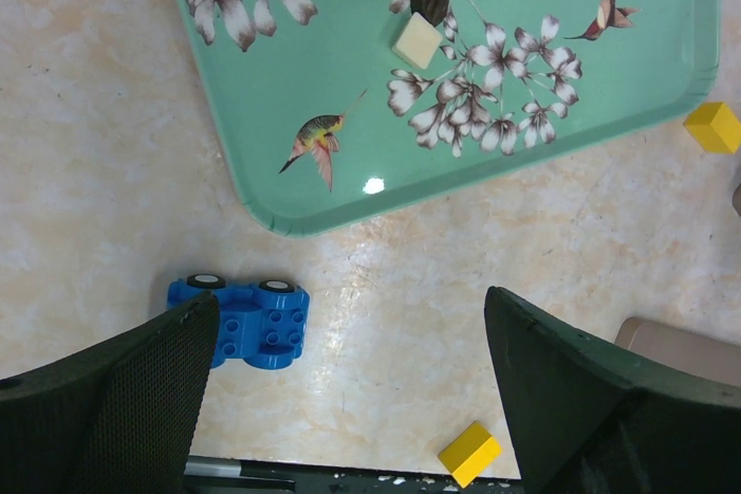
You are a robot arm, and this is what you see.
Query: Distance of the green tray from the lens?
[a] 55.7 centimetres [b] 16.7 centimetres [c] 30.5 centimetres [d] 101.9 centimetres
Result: c
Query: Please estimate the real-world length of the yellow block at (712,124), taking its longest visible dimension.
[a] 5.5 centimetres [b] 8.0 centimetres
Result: a
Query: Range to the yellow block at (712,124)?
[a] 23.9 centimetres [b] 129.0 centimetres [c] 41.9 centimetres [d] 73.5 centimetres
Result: c
